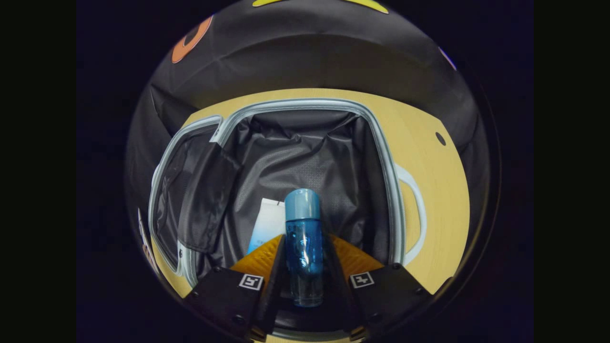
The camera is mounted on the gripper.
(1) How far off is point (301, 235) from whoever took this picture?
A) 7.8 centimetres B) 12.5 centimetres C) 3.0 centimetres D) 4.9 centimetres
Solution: B)
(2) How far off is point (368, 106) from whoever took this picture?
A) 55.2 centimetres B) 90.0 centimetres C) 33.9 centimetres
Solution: C)
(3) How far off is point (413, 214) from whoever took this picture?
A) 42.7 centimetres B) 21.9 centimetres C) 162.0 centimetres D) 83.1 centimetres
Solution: B)
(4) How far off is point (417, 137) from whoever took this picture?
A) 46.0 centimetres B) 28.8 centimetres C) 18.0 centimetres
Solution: B)
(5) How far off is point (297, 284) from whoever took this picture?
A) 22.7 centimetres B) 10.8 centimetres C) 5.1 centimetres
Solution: B)
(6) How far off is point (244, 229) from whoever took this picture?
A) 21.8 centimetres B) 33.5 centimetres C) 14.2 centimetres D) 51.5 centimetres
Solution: A)
